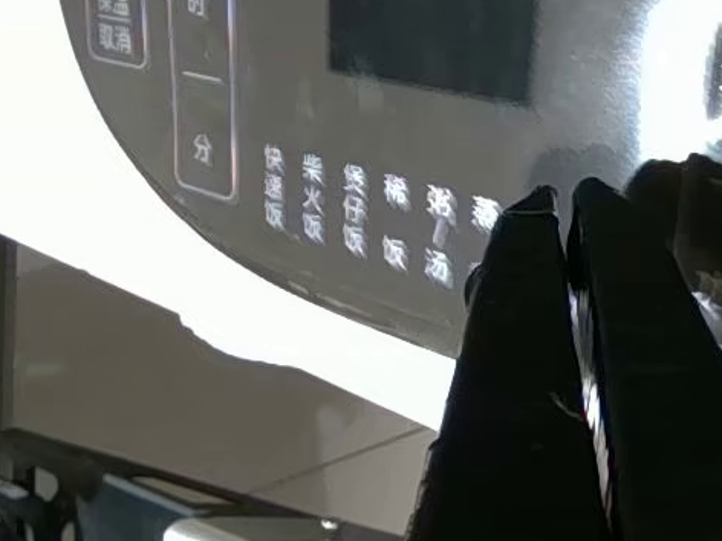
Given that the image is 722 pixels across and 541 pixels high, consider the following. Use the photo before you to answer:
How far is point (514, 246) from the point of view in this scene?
0.397ft

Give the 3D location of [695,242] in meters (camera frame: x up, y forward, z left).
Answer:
(0.004, 0.126, -0.044)

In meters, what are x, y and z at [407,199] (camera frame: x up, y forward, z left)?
(0.012, 0.164, -0.008)

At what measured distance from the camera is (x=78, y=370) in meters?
0.898

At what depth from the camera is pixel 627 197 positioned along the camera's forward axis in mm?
131

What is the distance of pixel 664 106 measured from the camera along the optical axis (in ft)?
0.411

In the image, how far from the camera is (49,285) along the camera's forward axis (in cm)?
85.2

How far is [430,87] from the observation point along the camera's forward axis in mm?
155

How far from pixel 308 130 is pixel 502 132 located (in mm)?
45

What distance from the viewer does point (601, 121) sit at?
13.3 cm

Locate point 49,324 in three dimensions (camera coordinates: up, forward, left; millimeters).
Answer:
(-45, 873, 258)

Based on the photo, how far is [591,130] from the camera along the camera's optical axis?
0.135 meters

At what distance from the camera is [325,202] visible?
180 mm
